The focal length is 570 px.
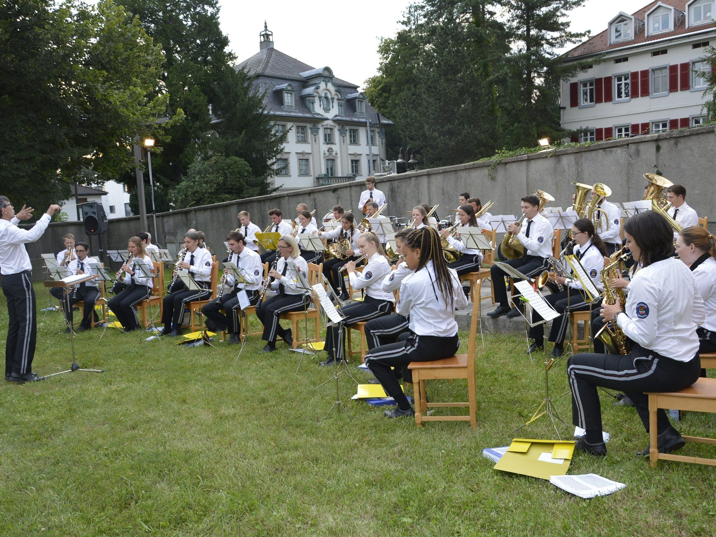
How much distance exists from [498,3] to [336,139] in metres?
19.8

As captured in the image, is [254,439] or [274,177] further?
[274,177]

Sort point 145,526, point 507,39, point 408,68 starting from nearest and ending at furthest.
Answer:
point 145,526
point 507,39
point 408,68

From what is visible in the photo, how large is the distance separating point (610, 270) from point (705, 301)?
0.85 metres

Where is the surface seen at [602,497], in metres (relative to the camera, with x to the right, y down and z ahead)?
(1.49, 1.39, 3.46)

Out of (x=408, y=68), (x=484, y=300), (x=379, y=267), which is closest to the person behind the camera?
(x=379, y=267)

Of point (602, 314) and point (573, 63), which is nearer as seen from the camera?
point (602, 314)

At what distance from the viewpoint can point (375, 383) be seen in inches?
237

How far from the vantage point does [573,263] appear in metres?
4.43

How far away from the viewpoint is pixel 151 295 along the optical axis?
10.0 metres

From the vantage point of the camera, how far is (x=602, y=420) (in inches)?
183

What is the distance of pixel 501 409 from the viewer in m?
5.09

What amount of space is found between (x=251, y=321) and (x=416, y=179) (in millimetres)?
7316

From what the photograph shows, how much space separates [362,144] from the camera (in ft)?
157

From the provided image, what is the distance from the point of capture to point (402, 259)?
21.2ft

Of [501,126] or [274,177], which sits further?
[274,177]

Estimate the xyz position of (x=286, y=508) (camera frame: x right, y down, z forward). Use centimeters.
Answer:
(-45, 153, 362)

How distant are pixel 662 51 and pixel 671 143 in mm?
23430

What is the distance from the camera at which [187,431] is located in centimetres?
501

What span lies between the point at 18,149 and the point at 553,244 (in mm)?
13214

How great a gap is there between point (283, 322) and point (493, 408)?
5370 mm

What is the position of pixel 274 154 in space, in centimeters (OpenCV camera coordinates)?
(-447, -615, 3064)

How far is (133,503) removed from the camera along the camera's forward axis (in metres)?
3.82
